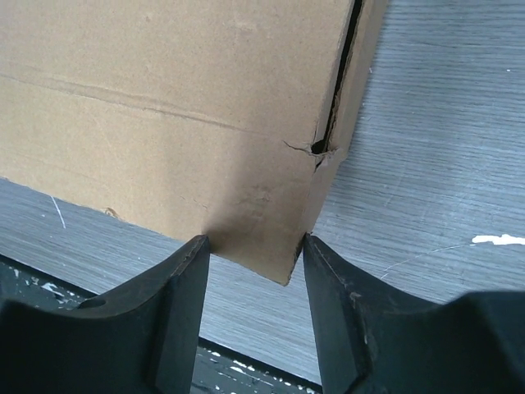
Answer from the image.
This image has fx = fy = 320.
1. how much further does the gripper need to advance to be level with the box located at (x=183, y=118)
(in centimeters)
3.3 cm from the fingertips.
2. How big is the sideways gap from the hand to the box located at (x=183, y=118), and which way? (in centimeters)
It's 3.0 cm to the left.
